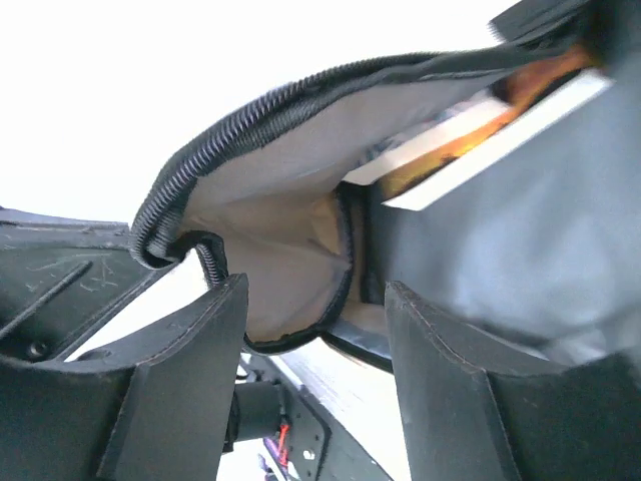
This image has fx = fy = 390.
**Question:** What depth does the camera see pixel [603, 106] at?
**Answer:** 16.7 centimetres

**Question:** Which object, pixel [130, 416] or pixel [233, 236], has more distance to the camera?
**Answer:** Pixel [233, 236]

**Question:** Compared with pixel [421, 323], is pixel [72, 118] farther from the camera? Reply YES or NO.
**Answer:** YES

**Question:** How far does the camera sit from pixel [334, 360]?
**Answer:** 39.3 centimetres

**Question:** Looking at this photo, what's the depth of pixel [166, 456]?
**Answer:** 7.6 centimetres

